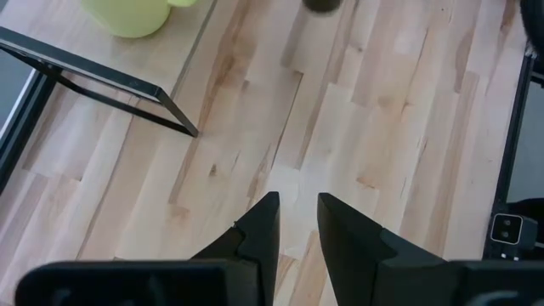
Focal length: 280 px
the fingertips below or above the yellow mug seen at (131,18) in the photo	below
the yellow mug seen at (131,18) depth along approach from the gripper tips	18.5 centimeters
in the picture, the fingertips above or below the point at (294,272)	above
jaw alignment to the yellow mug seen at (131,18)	14.4 centimeters to the left, 8.9 centimeters up
